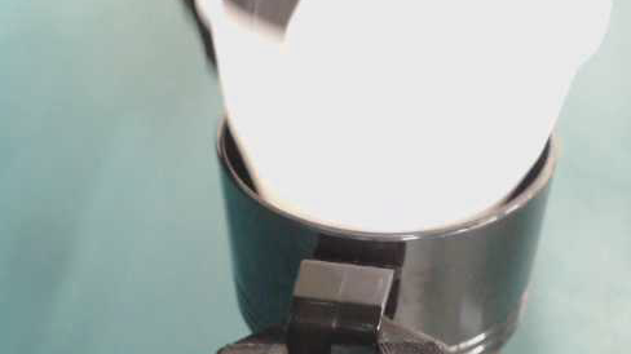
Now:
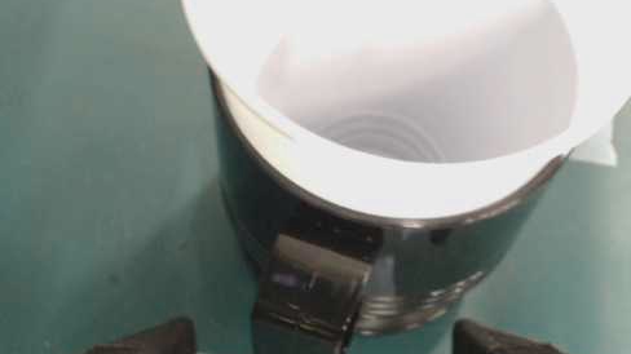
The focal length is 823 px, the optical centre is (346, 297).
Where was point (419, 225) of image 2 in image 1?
moved
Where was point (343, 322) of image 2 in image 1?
moved
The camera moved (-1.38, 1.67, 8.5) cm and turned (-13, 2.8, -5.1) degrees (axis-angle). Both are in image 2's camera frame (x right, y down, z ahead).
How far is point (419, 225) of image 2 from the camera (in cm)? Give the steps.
In image 1: it moved, so can't triangulate
Estimated depth ~ 13.9 cm
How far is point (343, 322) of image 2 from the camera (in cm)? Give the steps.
In image 1: it moved, so can't triangulate
Estimated depth ~ 13.3 cm
